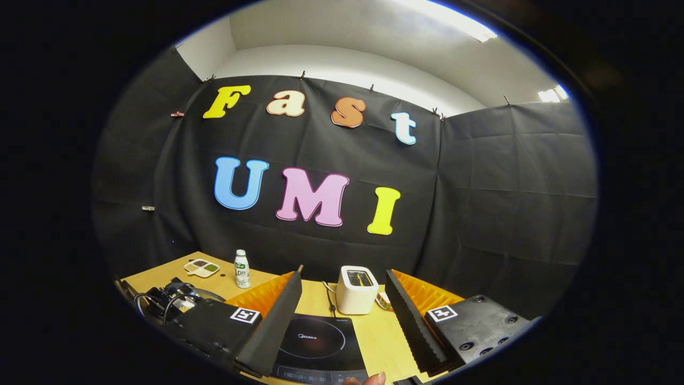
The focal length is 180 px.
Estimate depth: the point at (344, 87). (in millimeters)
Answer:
about 1103 millimeters
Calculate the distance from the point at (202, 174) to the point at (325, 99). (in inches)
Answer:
about 39.6 inches
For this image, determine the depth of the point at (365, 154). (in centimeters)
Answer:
about 104.2 centimeters
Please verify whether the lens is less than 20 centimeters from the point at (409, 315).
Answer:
yes
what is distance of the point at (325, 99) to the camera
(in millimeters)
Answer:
about 1055 millimeters
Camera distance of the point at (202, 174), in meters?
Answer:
about 0.769 meters
